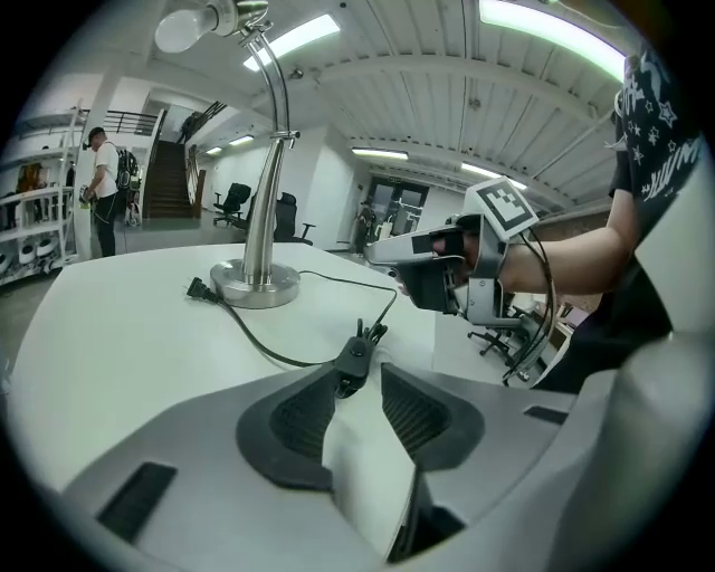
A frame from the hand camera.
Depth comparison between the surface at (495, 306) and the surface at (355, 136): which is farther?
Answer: The surface at (355, 136).
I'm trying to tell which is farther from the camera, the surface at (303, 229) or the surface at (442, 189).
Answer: The surface at (442, 189).
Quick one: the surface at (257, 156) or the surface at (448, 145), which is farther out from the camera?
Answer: The surface at (257, 156).
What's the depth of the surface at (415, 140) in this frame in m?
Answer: 2.60 m.
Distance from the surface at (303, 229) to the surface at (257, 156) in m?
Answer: 2.18 m.
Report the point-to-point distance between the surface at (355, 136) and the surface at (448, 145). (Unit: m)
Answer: 1.94 m.
